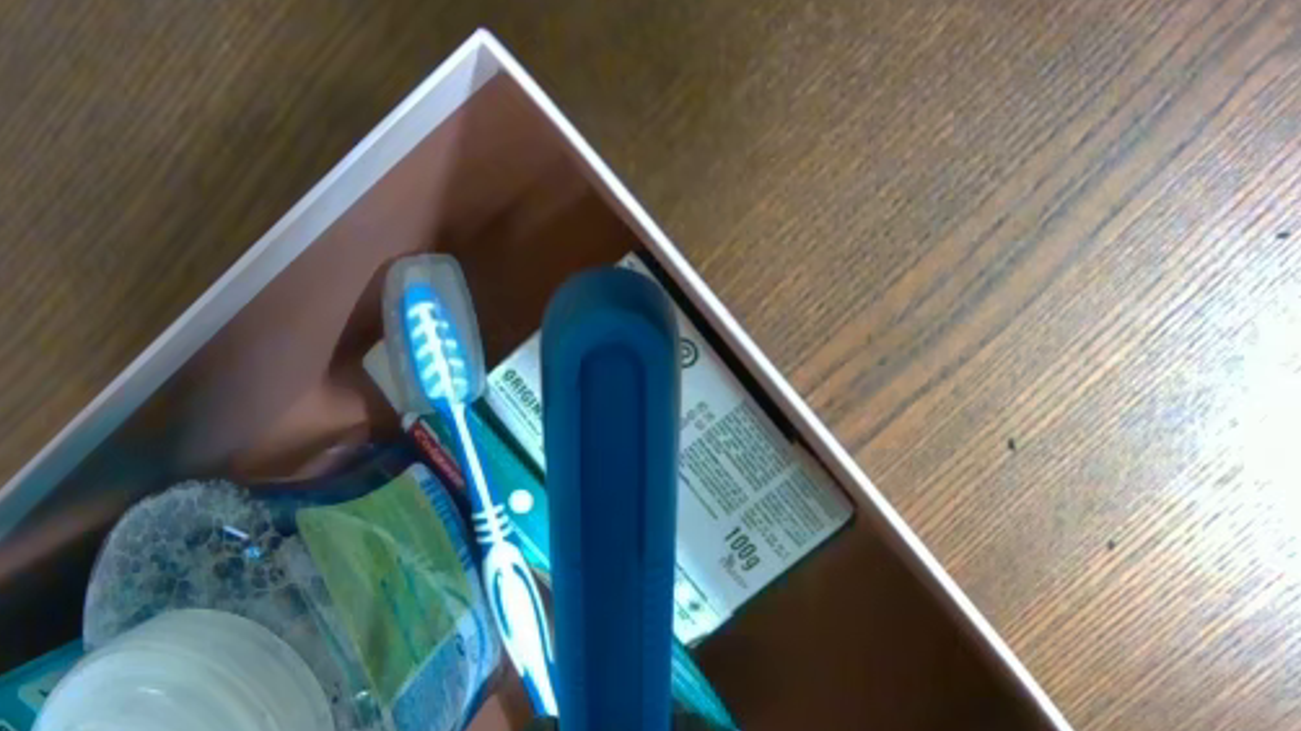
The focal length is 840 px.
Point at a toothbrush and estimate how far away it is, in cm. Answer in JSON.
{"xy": [434, 351], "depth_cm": 19.5}
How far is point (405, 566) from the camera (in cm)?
18.1
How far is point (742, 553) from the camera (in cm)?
20.9
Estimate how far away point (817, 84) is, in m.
0.220
